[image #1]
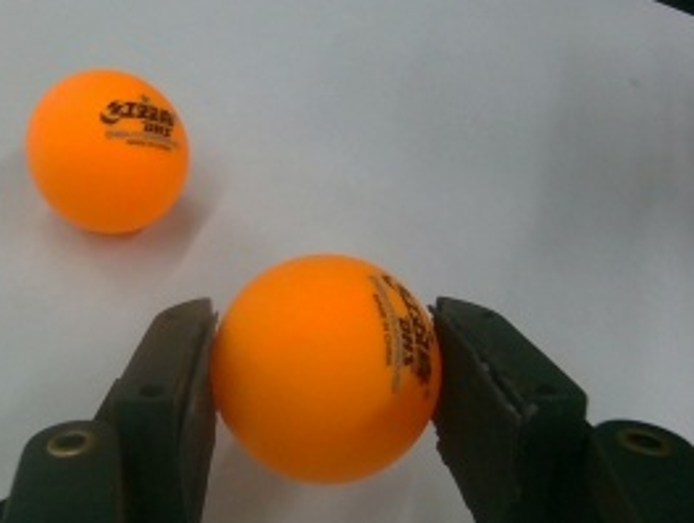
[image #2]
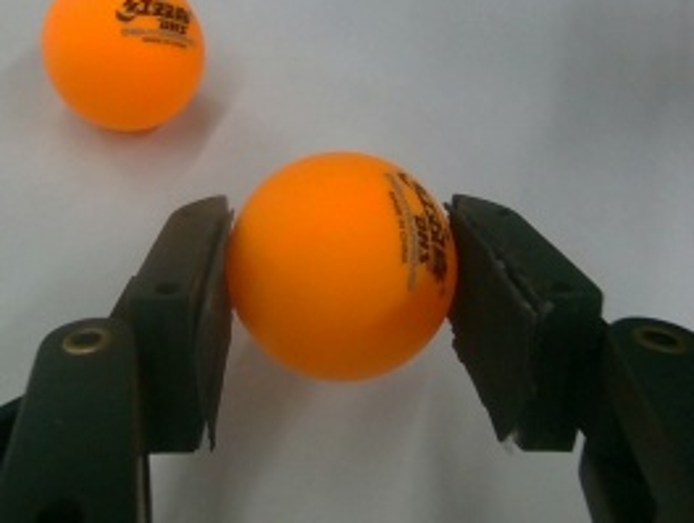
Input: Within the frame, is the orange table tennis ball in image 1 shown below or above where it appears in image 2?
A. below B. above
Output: A
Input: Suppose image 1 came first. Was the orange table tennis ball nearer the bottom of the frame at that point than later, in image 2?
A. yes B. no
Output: A
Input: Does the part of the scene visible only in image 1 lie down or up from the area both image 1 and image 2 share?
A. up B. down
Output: A
